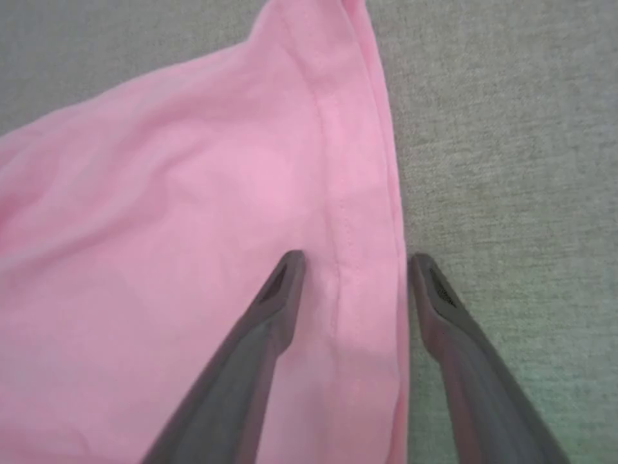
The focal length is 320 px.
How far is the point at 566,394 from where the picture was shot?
3.01 inches

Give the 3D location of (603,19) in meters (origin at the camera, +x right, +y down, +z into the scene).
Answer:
(0.088, -0.064, 0.083)

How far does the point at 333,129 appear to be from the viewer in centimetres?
11.3

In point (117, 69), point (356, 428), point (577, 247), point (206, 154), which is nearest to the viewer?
point (577, 247)

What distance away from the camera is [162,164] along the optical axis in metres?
0.140

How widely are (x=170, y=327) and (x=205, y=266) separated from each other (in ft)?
0.092

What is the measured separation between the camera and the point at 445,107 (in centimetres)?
9.6

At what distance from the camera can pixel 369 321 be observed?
3.91 inches

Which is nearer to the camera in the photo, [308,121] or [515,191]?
[515,191]

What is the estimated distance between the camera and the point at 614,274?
7.5 cm

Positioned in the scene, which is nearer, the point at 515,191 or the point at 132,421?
the point at 515,191

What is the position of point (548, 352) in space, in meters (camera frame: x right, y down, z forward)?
(0.065, 0.033, 0.079)

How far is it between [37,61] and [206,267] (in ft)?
0.559

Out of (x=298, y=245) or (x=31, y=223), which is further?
(x=31, y=223)

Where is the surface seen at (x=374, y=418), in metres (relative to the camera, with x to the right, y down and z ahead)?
(0.021, 0.058, 0.097)

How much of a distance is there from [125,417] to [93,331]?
0.128 ft

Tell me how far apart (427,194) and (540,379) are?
0.198 ft

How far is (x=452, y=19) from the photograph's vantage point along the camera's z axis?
0.328ft

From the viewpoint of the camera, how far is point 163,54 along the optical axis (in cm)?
14.8

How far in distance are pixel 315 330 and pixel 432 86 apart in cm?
8.9

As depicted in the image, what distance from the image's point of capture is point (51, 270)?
0.520 feet

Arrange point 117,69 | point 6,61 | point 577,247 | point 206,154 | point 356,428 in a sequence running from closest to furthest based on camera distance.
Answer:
point 577,247 < point 356,428 < point 206,154 < point 117,69 < point 6,61

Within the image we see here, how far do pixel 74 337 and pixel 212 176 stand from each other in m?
0.098
